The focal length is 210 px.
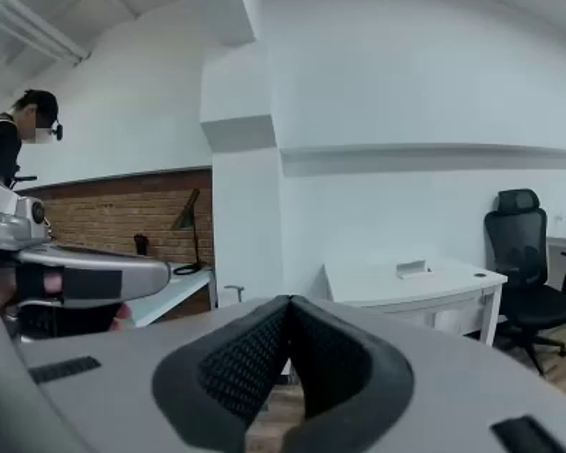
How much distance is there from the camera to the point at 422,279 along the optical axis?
0.871m

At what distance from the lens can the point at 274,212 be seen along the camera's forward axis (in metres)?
1.169

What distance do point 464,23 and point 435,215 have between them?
5.346 feet

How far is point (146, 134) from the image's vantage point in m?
1.295

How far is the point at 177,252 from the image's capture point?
1.466 m

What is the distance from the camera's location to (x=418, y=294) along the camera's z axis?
2.430 ft

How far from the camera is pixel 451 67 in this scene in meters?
0.977

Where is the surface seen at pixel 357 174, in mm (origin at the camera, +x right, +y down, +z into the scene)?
(468, -320, 1276)

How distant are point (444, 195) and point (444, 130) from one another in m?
0.434

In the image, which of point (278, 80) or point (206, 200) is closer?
point (278, 80)

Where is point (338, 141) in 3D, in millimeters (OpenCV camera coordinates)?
(315, -476, 1126)

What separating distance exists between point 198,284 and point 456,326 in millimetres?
1745

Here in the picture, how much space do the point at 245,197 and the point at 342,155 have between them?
2.161ft

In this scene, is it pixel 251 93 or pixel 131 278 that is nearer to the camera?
pixel 131 278

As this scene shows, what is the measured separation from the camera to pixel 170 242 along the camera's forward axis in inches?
57.75

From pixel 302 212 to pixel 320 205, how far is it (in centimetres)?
11.6

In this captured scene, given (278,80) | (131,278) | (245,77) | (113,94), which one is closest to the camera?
(131,278)

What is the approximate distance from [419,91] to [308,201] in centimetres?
101.8

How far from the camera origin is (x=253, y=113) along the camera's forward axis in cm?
99.3

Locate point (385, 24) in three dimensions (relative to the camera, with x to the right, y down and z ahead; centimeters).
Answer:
(72.0, -139.5, 100.8)

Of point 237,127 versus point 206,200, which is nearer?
point 237,127

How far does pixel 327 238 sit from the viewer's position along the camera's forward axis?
1.335 metres

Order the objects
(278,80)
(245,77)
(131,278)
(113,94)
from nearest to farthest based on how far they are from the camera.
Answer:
(131,278) → (245,77) → (278,80) → (113,94)
